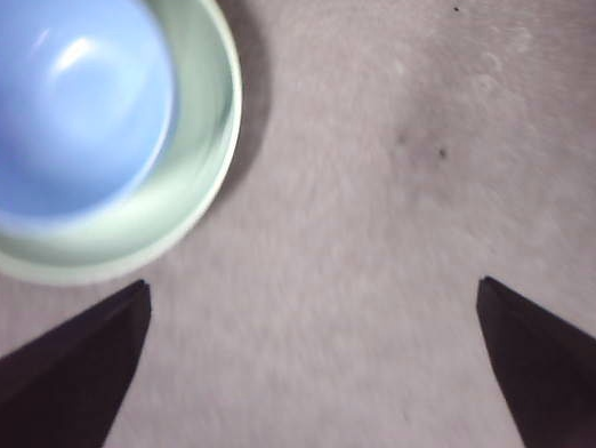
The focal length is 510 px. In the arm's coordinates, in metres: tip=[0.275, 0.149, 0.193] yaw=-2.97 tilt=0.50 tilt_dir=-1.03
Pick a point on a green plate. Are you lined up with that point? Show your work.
Green plate: at (134, 231)
Going straight down, the gripper lands at: (370, 253)
Offset right in the picture: about -0.134 m
Offset up in the picture: about 0.010 m
Picture right, in the arm's axes = (cos(yaw), sin(yaw)) = (cos(-2.97), sin(-2.97)) = (-0.985, -0.171)
Picture up, in the arm's axes = (-sin(yaw), cos(yaw)) = (0.171, -0.985)
Move = offset right * picture right + offset up * picture up = -0.134 * (-0.985, -0.171) + 0.010 * (0.171, -0.985) = (0.134, 0.013) m
Goal = tip + move = (0.275, 0.149) + (0.134, 0.013) = (0.409, 0.162) m
Distance to move = sqrt(0.134^2 + 0.013^2) = 0.135 m
Lined up (within 0.02 m)? 0.135 >= 0.02, so no
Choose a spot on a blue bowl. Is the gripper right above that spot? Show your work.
Blue bowl: at (57, 81)
Going straight down, the gripper lands at: (370, 253)
Offset right in the picture: about -0.183 m
Offset up in the picture: about 0.097 m
Picture right, in the arm's axes = (cos(yaw), sin(yaw)) = (cos(-2.97), sin(-2.97)) = (-0.985, -0.171)
Picture up, in the arm's axes = (-sin(yaw), cos(yaw)) = (0.171, -0.985)
Move = offset right * picture right + offset up * picture up = -0.183 * (-0.985, -0.171) + 0.097 * (0.171, -0.985) = (0.197, -0.064) m
Goal = tip + move = (0.275, 0.149) + (0.197, -0.064) = (0.472, 0.085) m
Distance to move = sqrt(0.197^2 + (-0.064)^2) = 0.207 m
Lined up (within 0.02 m)? 0.207 >= 0.02, so no
